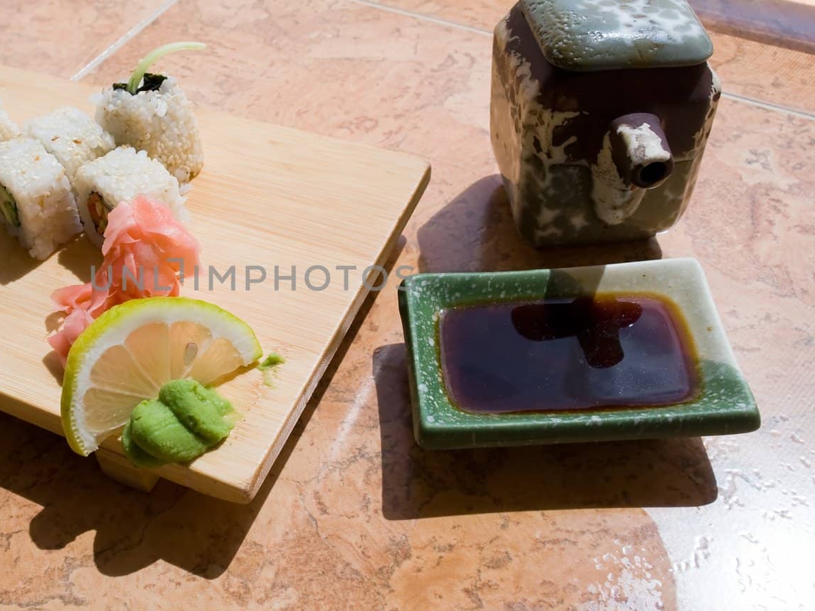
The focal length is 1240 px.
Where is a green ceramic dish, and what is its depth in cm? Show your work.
Location: (586, 425)
Opposite edges: (410, 353), (739, 370)
Size in pixels = sqrt((739 - 410)^2 + (370 - 353)^2) = 329 px
Actual size: about 10.6 cm
Distance from the camera = focal length * actual size / size in pixels = 1240 * 10.6 / 329 = 40.0 cm
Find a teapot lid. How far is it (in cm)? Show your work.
Location: (613, 22)
Opposite edges: (523, 10), (708, 35)
Size in pixels = sqrt((708 - 523)^2 + (35 - 10)^2) = 187 px
Actual size: about 5.9 cm
Distance from the camera = focal length * actual size / size in pixels = 1240 * 5.9 / 187 = 39.1 cm
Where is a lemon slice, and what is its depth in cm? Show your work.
Location: (146, 361)
Opposite edges: (62, 404), (236, 316)
Size in pixels = sqrt((236 - 62)^2 + (404 - 316)^2) = 195 px
Actual size: about 6.2 cm
Distance from the camera = focal length * actual size / size in pixels = 1240 * 6.2 / 195 = 39.4 cm
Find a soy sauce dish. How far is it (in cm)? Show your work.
Location: (569, 357)
Opposite edges: (410, 353), (735, 360)
Size in pixels = sqrt((735 - 410)^2 + (360 - 353)^2) = 325 px
Actual size: about 10.7 cm
Distance from the camera = focal length * actual size / size in pixels = 1240 * 10.7 / 325 = 40.8 cm
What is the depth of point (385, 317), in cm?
46.8
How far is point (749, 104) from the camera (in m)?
0.536
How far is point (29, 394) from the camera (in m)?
0.416
